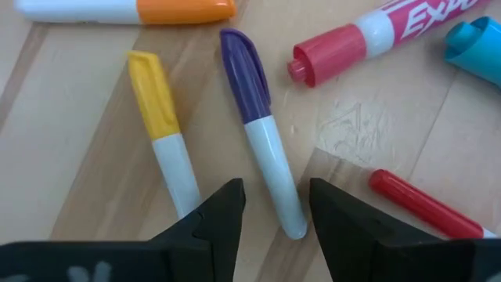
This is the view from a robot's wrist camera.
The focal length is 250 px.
Prompt: To crop this photo so the purple cap at pixel (240,59) is cut out but the orange marker at pixel (127,12) stays in, which side should be trimmed: left or right?
Response: right

Prompt: Which edge of the yellow marker at pixel (150,85), left or right as the camera sees it, should a person grab to hold it at the end farthest from the gripper?
Response: left

Prompt: Which direction, right or left as seen in the image, should the yellow marker at pixel (150,85) be nudged to get it closer to the purple cap at pixel (240,59)?
Response: right

Prompt: Trimming the image upward from its lower edge, which of the orange marker at pixel (127,12) or the yellow marker at pixel (150,85) is the last to be trimmed off?
Response: the orange marker

